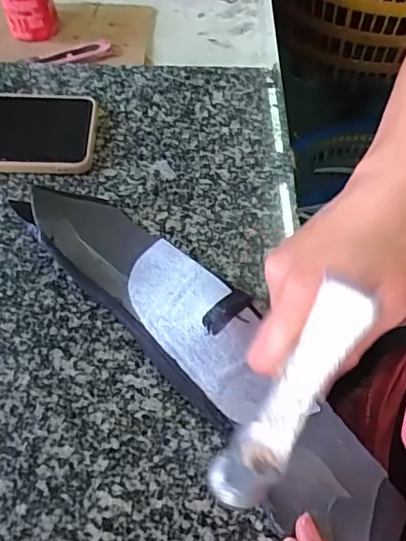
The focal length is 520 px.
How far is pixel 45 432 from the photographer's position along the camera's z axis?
1.031 ft

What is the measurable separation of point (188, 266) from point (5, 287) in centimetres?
12.8

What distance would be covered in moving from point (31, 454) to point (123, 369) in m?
0.073

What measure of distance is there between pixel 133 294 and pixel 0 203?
13.2 cm

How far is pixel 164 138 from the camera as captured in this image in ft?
1.427

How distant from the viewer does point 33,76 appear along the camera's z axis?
465mm

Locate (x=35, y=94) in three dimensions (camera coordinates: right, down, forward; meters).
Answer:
(-0.147, -0.154, 0.455)

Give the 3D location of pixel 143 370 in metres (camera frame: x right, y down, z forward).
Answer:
(-0.038, 0.065, 0.335)

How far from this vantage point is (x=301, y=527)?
281mm

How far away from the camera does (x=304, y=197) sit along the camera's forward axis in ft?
3.827

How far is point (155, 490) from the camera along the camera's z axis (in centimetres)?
30.0

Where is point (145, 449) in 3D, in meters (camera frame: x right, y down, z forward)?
(-0.035, 0.107, 0.312)

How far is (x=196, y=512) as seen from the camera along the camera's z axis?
296mm

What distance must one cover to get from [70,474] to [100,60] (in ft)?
1.240

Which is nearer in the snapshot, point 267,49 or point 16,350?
point 16,350

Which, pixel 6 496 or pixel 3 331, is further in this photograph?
pixel 3 331

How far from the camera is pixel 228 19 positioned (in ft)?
1.783

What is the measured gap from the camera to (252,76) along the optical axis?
47.4 cm

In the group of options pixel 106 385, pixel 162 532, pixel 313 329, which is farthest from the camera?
pixel 106 385

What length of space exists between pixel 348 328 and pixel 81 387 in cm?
19.8

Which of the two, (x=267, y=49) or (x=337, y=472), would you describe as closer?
(x=337, y=472)

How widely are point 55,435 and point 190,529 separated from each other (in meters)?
0.096

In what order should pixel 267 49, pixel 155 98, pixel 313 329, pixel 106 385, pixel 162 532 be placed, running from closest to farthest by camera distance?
1. pixel 313 329
2. pixel 162 532
3. pixel 106 385
4. pixel 155 98
5. pixel 267 49
